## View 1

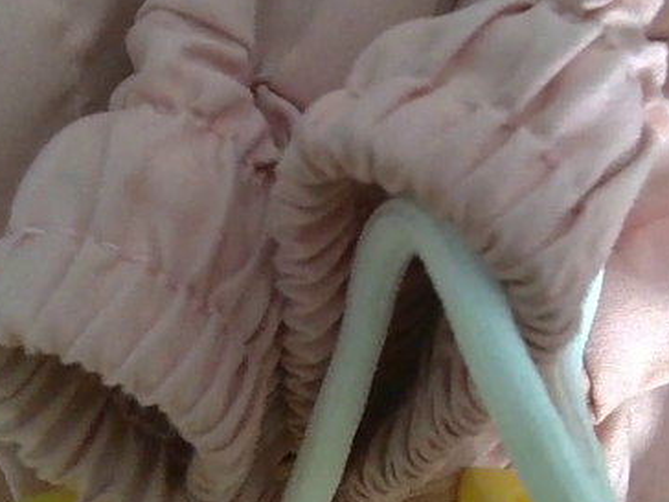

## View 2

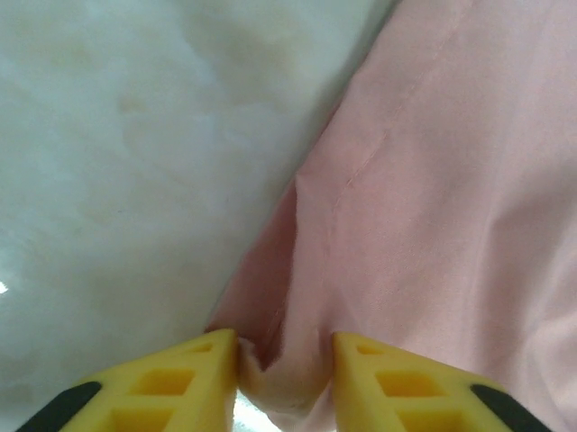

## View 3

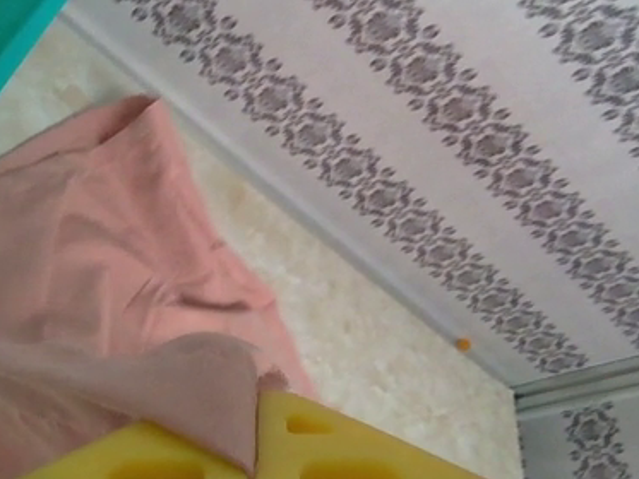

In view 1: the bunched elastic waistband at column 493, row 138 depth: 7 cm.
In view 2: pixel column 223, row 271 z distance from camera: 10 cm.
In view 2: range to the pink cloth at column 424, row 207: 11 cm.
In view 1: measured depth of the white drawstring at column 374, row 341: 7 cm.
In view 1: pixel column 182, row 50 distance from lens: 8 cm.
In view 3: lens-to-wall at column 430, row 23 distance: 58 cm.
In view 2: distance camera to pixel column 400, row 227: 11 cm.
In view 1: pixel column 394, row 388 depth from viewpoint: 9 cm.
